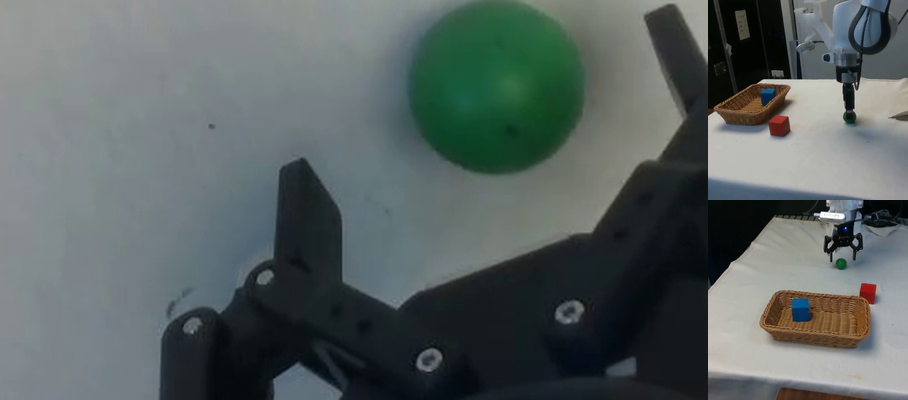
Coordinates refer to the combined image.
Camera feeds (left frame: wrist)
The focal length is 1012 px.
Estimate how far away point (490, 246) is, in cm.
32.0
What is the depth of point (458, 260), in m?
0.324
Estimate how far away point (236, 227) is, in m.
0.316
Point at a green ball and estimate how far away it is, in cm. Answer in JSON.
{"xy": [497, 84], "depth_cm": 24.1}
